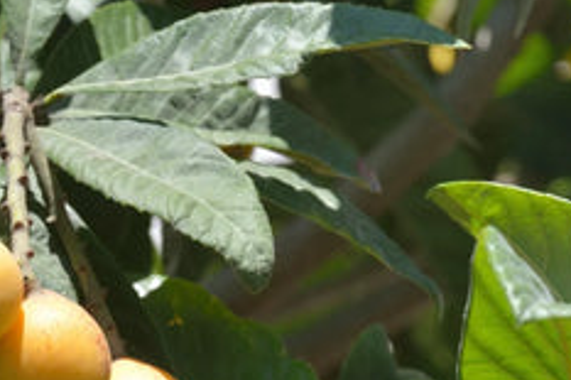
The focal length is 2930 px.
**Measure the fruit stem at pixel (74, 251) for me, longest side. Roughly is fine.**
76 millimeters

**the depth at the cluster of loquat fruit at pixel (55, 361)? Roughly is fine.**
867 millimeters

**How wide is the fruit stem at pixel (74, 251), so I know how far to open the claw? Roughly is fine.**
6 millimeters

**The cluster of loquat fruit at pixel (55, 361) is how far from the fruit stem at pixel (74, 251)? Roughly is fine.**
91 millimeters

**Give me the range from the camera to the fruit stem at pixel (74, 251). Roughly is fine.**
951 millimeters

